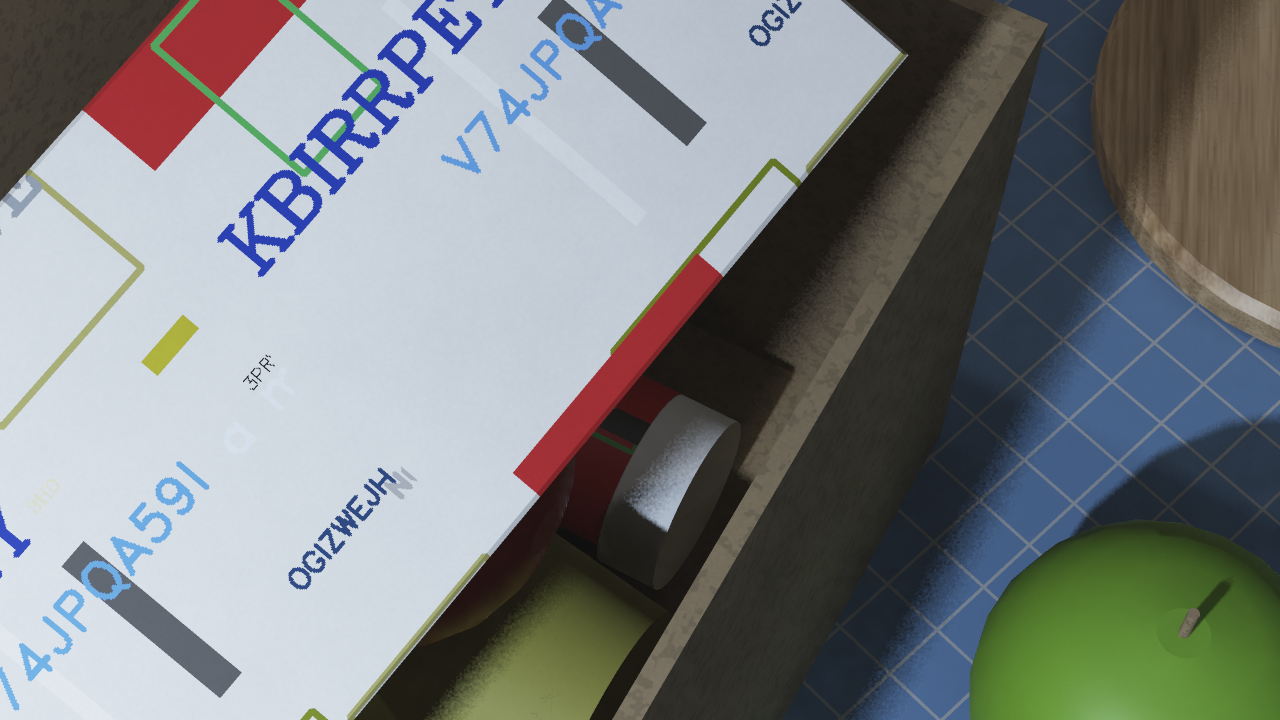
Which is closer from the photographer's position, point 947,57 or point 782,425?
point 947,57

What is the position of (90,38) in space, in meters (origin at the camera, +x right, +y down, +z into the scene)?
(-0.122, -0.072, 0.571)

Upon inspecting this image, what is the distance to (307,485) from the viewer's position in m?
0.397

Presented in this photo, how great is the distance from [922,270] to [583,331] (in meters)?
0.107

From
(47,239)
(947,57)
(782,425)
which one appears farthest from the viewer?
(782,425)

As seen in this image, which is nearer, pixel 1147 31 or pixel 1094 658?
pixel 1094 658

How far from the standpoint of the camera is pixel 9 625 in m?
0.389

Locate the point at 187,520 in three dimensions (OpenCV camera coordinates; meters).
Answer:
(-0.070, 0.025, 0.394)

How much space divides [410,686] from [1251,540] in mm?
224

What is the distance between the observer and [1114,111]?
0.678m

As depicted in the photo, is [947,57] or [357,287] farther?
[947,57]

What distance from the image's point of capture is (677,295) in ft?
1.338

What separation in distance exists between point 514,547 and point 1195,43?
11.57 inches

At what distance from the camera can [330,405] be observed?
399 millimetres

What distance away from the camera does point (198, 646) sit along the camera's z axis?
393 millimetres

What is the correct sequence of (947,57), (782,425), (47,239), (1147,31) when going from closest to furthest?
(47,239)
(947,57)
(782,425)
(1147,31)

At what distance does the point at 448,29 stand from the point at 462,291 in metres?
0.042

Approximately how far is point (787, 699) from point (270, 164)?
24.5 cm

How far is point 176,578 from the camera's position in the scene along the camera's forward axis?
1.290ft

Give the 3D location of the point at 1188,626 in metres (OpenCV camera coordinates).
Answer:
(0.114, 0.055, 0.534)

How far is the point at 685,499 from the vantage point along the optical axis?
1.931ft

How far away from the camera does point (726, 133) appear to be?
41.1cm

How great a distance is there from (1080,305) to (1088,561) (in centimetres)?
12.5
